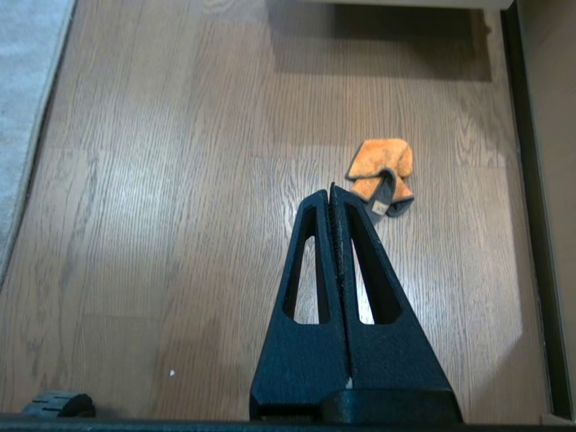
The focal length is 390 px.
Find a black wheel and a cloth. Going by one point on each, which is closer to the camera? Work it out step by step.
Black wheel: pixel (55, 404), depth ≈ 50.3 cm
Cloth: pixel (381, 165), depth ≈ 67.4 cm
Comparison: 50.3 < 67.4
Closer: black wheel
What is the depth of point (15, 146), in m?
0.705
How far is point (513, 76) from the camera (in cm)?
75.2
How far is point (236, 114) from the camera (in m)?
0.737
